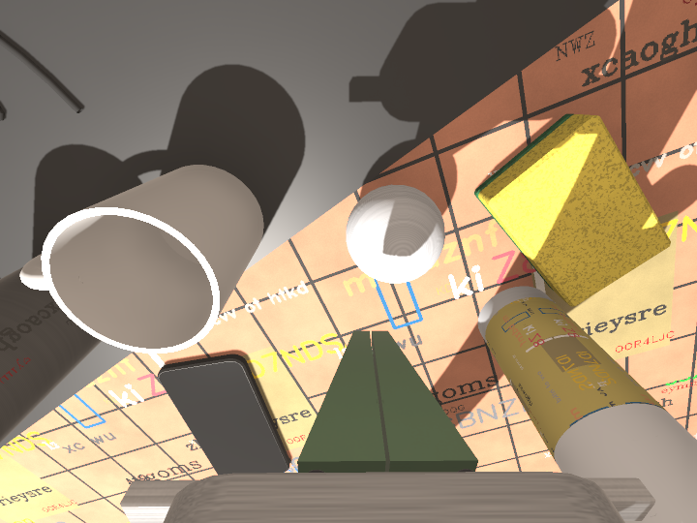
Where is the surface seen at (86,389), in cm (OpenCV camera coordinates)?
(-22.6, 11.1, 28.1)

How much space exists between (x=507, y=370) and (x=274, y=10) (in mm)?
245

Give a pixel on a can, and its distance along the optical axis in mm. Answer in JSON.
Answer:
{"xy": [34, 349], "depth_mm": 168}

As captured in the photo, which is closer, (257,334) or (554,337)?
(554,337)

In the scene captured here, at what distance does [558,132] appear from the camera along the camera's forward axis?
0.181 m

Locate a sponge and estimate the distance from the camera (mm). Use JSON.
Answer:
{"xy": [574, 208], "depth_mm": 187}

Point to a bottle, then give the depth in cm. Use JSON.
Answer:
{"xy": [590, 403], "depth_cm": 15.4}

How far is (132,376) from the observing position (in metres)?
0.275

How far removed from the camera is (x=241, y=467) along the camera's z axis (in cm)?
32.0

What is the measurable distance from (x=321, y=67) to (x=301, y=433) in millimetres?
303

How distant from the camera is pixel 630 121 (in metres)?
0.191

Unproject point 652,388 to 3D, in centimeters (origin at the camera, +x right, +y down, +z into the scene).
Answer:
(27.2, 11.4, 29.1)

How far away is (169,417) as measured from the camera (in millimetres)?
299

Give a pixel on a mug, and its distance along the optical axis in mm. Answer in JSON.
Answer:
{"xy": [148, 266], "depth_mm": 192}

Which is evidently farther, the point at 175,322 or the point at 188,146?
the point at 188,146

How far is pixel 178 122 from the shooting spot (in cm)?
18.7

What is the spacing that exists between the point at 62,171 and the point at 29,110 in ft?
0.112

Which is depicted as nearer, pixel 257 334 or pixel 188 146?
pixel 188 146

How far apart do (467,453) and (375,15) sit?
7.62 inches

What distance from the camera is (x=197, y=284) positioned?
8.00 inches

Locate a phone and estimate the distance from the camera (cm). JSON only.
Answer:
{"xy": [226, 414], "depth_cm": 28.5}

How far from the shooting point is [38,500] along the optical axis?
0.354m

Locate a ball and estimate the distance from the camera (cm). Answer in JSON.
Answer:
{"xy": [395, 233], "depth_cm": 16.1}
